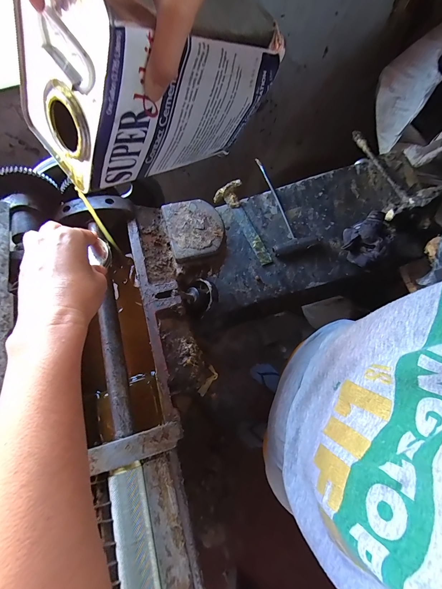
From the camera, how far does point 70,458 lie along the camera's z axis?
153mm

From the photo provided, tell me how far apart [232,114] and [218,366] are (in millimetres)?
1149

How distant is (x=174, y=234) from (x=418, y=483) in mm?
352

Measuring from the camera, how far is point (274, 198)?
592mm

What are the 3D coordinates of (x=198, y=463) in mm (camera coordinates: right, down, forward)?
(-92, 696, 1113)

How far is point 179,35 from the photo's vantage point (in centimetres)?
17.4

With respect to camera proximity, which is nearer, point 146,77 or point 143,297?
point 146,77

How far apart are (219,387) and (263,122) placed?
105.3 cm

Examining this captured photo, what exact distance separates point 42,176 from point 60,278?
0.230 m

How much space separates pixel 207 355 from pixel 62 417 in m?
1.179

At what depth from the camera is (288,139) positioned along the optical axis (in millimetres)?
911

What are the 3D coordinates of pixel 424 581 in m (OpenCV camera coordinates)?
(0.099, 0.140, 0.131)

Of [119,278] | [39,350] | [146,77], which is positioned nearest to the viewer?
[39,350]

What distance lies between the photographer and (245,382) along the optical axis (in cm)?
129.7

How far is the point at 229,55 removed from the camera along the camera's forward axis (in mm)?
237

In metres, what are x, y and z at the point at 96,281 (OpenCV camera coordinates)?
(-0.106, -0.011, 0.230)

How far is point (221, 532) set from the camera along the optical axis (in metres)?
1.047

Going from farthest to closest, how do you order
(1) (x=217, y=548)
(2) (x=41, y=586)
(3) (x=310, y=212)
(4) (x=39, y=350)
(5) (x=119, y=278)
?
(1) (x=217, y=548), (3) (x=310, y=212), (5) (x=119, y=278), (4) (x=39, y=350), (2) (x=41, y=586)

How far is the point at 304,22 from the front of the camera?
0.601 m

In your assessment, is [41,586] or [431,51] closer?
[41,586]

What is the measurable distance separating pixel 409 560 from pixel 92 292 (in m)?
0.259

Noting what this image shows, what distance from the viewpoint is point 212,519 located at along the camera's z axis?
106.4cm
